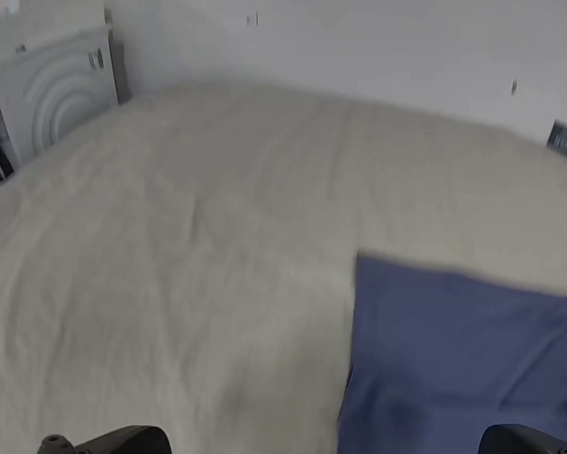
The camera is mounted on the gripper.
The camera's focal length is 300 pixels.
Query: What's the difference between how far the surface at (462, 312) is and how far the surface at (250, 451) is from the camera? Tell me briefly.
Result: 3.6 in behind.
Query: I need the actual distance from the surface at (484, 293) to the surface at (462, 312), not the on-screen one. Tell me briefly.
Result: Approximately 1.8 in.
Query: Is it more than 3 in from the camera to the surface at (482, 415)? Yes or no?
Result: Yes.
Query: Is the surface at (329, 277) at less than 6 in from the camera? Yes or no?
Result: No.
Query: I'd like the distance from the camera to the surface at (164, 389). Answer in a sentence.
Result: I'd estimate 8.9 in.
